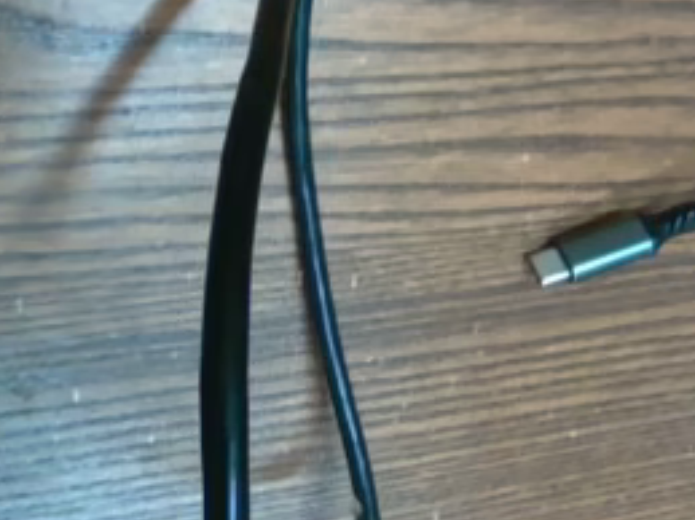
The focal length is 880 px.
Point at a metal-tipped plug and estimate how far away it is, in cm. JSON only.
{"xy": [613, 239], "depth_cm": 20.9}
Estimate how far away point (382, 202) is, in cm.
19.1
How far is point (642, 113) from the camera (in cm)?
20.5
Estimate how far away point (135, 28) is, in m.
0.16
